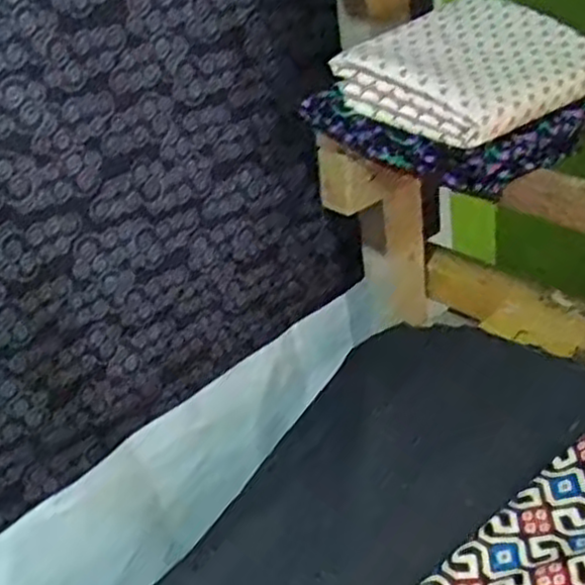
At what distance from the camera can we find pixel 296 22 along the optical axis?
708 mm

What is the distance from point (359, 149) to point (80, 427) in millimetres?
346

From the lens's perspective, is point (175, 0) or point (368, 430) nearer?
point (175, 0)

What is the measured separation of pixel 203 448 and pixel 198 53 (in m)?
0.400

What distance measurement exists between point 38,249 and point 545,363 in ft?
1.485

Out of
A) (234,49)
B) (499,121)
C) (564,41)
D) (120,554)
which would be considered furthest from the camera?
(120,554)

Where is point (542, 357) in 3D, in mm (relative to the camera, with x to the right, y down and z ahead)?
(232, 60, 722)

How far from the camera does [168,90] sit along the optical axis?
661mm

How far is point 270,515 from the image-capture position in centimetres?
61.5

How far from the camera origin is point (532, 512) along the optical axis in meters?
0.585

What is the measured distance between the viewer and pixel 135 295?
0.699 metres

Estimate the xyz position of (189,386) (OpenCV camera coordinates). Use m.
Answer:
(-0.102, 0.093, 0.780)

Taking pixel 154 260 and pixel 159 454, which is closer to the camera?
pixel 154 260

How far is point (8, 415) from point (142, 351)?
13.4cm

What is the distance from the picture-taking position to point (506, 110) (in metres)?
0.554

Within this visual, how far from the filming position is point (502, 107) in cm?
55.6

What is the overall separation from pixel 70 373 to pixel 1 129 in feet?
0.709

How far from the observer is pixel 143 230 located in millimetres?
683

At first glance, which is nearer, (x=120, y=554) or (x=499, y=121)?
(x=499, y=121)

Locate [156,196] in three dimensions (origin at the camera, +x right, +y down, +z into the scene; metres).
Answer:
(-0.118, -0.083, 0.683)

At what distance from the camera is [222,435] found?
0.836 meters

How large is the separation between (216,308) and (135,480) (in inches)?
7.52

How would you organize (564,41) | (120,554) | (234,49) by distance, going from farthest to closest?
(120,554) > (234,49) > (564,41)
